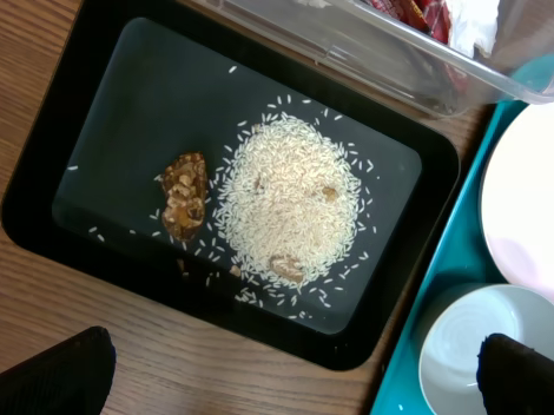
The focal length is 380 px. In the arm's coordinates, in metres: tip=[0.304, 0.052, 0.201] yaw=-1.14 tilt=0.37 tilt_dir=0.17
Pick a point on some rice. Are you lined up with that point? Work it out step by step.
Rice: pixel (279, 219)
Going straight down, the gripper lands at: (270, 231)
Error right in the image ~ 0.007 m
Error up in the image ~ 0.009 m
Image right, in the arm's axes = (cos(yaw), sin(yaw)) = (cos(-1.14), sin(-1.14)) = (0.418, -0.909)
Image up, in the arm's axes = (-sin(yaw), cos(yaw)) = (0.909, 0.418)
Move = error right * image right + error up * image up = 0.007 * (0.418, -0.909) + 0.009 * (0.909, 0.418) = (0.011, -0.003) m
Target = tip + move = (0.304, 0.052) + (0.011, -0.003) = (0.315, 0.049) m
Length of the move = sqrt(0.011**2 + (-0.003)**2) = 0.011 m
Lined up (within 0.02 m)? 0.011 < 0.02, so yes
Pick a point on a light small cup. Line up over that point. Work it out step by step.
Light small cup: pixel (476, 311)
Going straight down, the gripper lands at: (270, 231)
Error right in the image ~ 0.171 m
Error up in the image ~ -0.068 m
Image right, in the arm's axes = (cos(yaw), sin(yaw)) = (cos(-1.14), sin(-1.14)) = (0.418, -0.909)
Image up, in the arm's axes = (-sin(yaw), cos(yaw)) = (0.909, 0.418)
Move = error right * image right + error up * image up = 0.171 * (0.418, -0.909) + (-0.068) * (0.909, 0.418) = (0.010, -0.184) m
Target = tip + move = (0.304, 0.052) + (0.010, -0.184) = (0.314, -0.132) m
Length of the move = sqrt(0.010**2 + (-0.184)**2) = 0.184 m
Lined up before the move (within 0.02 m)? 0.184 >= 0.02, so no
